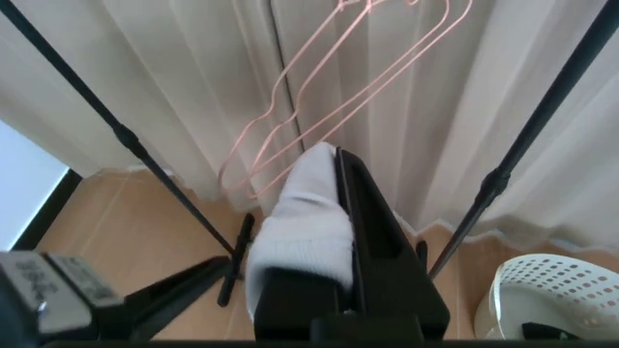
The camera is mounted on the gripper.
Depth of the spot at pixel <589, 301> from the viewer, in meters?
~0.979 meters

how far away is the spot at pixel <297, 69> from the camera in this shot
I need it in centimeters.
~70.1 centimeters

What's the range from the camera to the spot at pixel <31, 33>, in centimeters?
~49.6 centimeters

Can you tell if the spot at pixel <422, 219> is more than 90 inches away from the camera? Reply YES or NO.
NO

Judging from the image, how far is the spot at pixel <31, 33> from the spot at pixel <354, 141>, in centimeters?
~72.6 centimeters

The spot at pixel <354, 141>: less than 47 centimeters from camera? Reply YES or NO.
NO

